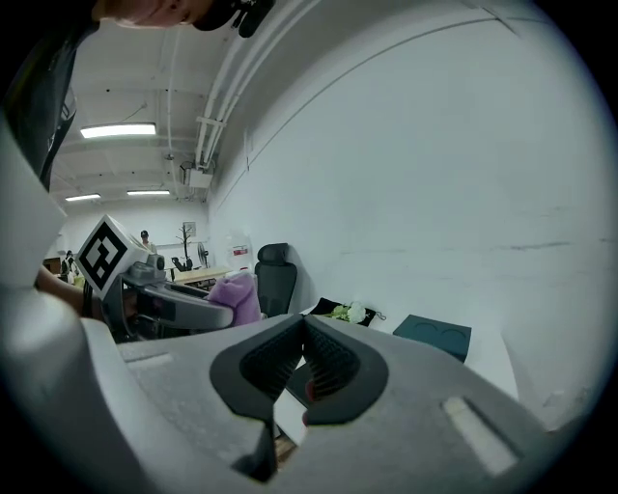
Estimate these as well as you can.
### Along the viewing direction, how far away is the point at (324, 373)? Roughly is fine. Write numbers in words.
eight centimetres

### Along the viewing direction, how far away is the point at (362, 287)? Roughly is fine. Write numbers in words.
sixty-nine centimetres

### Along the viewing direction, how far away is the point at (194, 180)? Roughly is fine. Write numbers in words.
two hundred eighty-eight centimetres

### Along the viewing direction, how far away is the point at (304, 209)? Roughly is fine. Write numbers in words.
ninety-six centimetres

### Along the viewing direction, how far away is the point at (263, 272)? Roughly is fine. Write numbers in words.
one hundred twenty-two centimetres

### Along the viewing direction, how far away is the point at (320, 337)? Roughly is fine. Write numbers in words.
eight centimetres

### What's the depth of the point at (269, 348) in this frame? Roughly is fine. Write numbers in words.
seven centimetres

